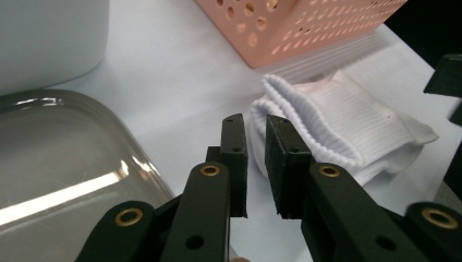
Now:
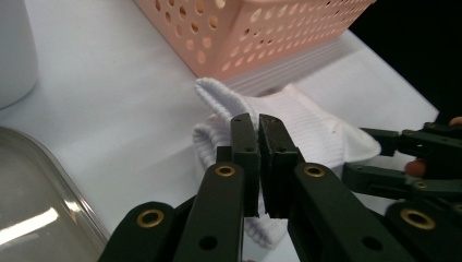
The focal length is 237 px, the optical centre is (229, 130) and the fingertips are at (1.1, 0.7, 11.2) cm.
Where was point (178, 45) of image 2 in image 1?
[227, 28]
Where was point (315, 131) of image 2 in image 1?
[369, 119]
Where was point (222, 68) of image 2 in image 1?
[272, 51]
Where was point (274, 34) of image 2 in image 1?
[313, 22]
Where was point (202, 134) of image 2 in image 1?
[261, 111]
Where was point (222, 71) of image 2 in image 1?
[272, 54]
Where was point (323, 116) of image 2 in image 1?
[374, 104]
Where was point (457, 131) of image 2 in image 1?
out of view
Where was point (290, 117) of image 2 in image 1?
[344, 105]
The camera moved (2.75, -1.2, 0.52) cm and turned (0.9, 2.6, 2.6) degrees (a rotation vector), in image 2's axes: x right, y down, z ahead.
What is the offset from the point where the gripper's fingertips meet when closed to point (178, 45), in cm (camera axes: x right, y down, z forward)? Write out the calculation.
Same point in image 1: (227, 28)
Lens distortion: small
With the camera's turn undone = (227, 28) rotated by (-0.9, -2.6, -2.6) degrees = (212, 33)
Disparity in x = 212 − 178 = 34 px
Pixels from centre = 212 − 229 = -17 px
Depth = (focal length × move right − pixels from centre × move ahead) / disparity = (237 × 2.75 − (-17) × 0.52) / 34 = (651.75 − (-8.84)) / 34 = 660.59 / 34 = 19.4 cm
Right of the camera = (x − centre x) × depth / focal length = (178 − 229) × 19.4 / 237 = -4.2 cm
Down from the camera = (y − centre y) × depth / focal length = (45 − 130) × 19.4 / 237 = -7.0 cm
Offset = (right, down, depth) − fingertips = (-4.2, -7.0, 19.4) − (1.1, 0.7, 11.2) = (-5.3, -7.7, 8.2) cm
Between the fingers? no
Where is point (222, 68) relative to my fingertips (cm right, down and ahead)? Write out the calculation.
Same point in image 1: (272, 51)
Lens distortion: small
With the camera's turn undone = (272, 51) rotated by (-0.9, -2.6, -2.6) degrees = (257, 54)
Disparity in x = 257 − 222 = 35 px
Pixels from centre = 257 − 229 = 28 px
Depth = (focal length × move right − pixels from centre × move ahead) / disparity = (237 × 2.75 − 28 × 0.52) / 35 = (651.75 − 14.56) / 35 = 637.19 / 35 = 18.2 cm
Right of the camera = (x − centre x) × depth / focal length = (222 − 229) × 18.2 / 237 = -0.5 cm
Down from the camera = (y − centre y) × depth / focal length = (68 − 130) × 18.2 / 237 = -4.8 cm
Offset = (right, down, depth) − fingertips = (-0.5, -4.8, 18.2) − (1.1, 0.7, 11.2) = (-1.6, -5.5, 7.0) cm
Between the fingers? no
